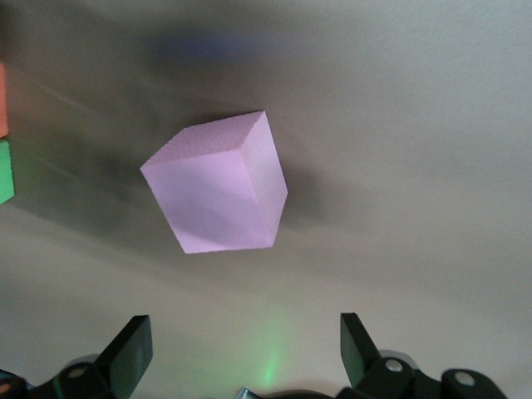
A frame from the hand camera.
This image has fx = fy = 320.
What side-to-side motion aligns the claw with the green block at x=5, y=170?
(A) 209 millimeters to the right
(B) 209 millimeters to the left
Answer:
B
My camera shows the green block at x=5, y=170; should I move up or down in this frame to point straight at it?
(A) down
(B) up
Answer:
B
Check whether the mauve-pink block at x=218, y=187 sits less than 40 millimeters away from the jaw tips.
(A) No
(B) Yes
Answer:
A
